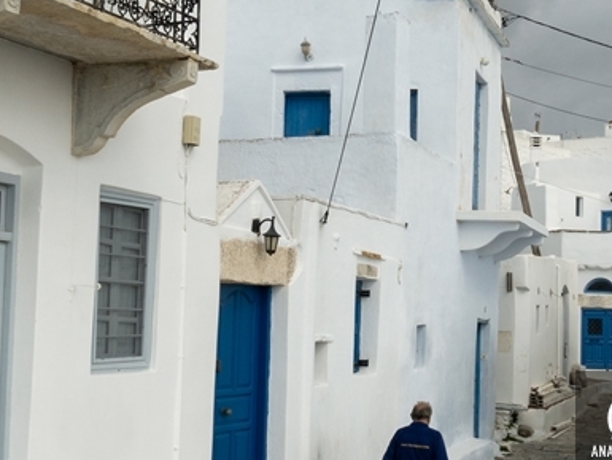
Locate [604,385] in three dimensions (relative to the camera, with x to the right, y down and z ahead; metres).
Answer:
(7.18, 3.76, 23.76)

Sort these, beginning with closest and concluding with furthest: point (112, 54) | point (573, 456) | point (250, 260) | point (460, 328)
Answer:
point (112, 54) → point (250, 260) → point (460, 328) → point (573, 456)

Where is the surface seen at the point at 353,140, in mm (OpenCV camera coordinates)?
(597, -1083, 12547)

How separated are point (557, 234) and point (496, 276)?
459 inches

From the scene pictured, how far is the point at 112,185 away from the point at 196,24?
117 cm

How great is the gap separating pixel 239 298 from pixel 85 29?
12.0 feet

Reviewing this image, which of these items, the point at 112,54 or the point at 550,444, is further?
the point at 550,444

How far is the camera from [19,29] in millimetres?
5657

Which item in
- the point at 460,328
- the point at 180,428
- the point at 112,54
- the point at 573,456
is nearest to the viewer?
the point at 112,54

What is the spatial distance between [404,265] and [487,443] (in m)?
5.17

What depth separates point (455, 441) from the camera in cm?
1498

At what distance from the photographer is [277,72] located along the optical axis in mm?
14567

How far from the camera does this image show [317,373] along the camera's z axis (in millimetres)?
9967

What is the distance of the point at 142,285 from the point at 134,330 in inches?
11.9

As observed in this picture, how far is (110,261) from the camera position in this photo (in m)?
6.78

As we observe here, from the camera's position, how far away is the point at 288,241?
9353mm

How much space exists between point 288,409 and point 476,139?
25.9ft

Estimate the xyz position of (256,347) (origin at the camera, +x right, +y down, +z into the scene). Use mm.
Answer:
(-419, 1043, 9123)

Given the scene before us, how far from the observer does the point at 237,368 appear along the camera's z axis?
885cm

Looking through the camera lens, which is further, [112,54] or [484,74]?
[484,74]

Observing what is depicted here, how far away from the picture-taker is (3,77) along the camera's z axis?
5.91 m

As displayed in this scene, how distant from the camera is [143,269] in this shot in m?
7.05

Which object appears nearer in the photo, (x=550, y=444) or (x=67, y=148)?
(x=67, y=148)
